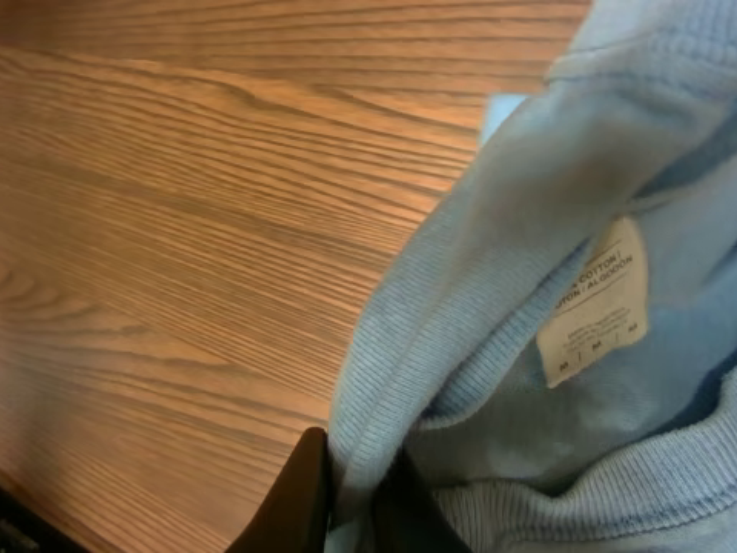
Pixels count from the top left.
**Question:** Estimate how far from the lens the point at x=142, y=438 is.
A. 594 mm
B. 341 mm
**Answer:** B

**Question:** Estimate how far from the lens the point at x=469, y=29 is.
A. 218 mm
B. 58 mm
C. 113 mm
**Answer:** A

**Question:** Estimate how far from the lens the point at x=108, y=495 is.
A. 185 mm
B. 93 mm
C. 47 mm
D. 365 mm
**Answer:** D

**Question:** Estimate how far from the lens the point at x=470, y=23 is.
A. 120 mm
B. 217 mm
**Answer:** B

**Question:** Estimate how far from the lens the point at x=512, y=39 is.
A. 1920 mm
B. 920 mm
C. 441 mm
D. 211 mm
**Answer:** D

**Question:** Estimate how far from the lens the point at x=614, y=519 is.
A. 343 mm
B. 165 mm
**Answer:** B

